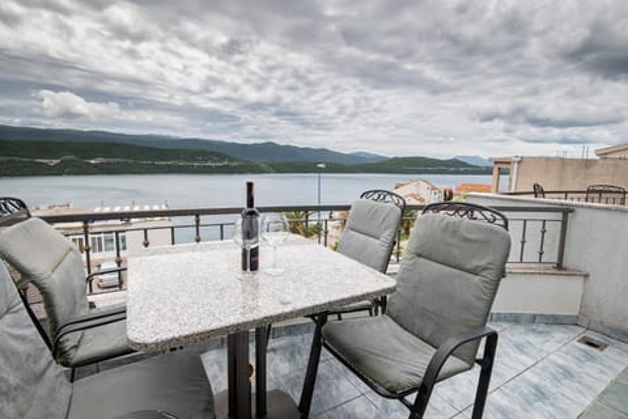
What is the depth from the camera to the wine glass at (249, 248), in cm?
138.9
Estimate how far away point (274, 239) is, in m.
1.528
